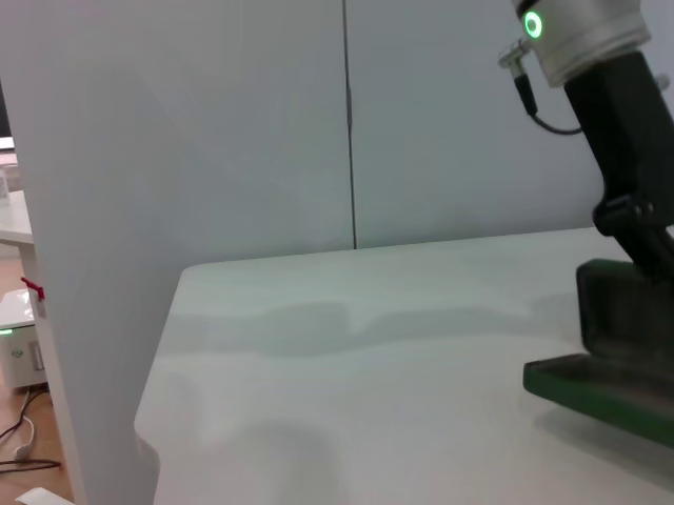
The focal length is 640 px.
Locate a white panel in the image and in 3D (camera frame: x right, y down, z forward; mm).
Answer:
(84, 263), at (-316, 11, 783)

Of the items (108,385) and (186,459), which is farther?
(108,385)

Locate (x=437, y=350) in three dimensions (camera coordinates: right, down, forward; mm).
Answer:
(82, 85, 557)

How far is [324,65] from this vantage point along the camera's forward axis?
0.759 metres

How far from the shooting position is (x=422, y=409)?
0.471m

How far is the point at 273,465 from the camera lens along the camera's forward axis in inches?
16.60

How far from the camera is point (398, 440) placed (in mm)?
441

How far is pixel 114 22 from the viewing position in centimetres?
70.3

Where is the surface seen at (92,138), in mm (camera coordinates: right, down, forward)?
(-289, -133, 738)

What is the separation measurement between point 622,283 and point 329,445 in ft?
0.723

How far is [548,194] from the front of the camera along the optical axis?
2.883 ft

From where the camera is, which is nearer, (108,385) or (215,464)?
(215,464)

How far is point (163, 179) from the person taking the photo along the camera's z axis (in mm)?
769

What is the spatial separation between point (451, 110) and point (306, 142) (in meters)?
0.188

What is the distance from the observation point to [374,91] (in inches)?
30.66

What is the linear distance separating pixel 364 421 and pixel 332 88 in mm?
444

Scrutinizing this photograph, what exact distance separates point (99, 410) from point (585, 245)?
2.181ft

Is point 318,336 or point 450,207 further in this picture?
point 450,207
